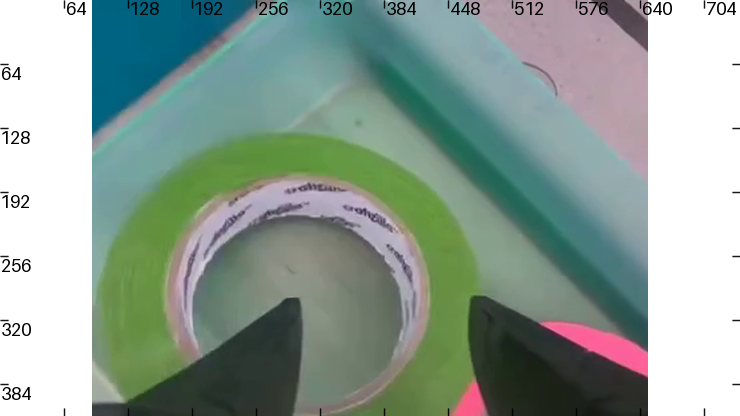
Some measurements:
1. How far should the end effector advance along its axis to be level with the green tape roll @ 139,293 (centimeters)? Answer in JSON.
{"value_cm": 2.6}
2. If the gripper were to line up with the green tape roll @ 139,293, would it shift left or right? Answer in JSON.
{"value": "left"}
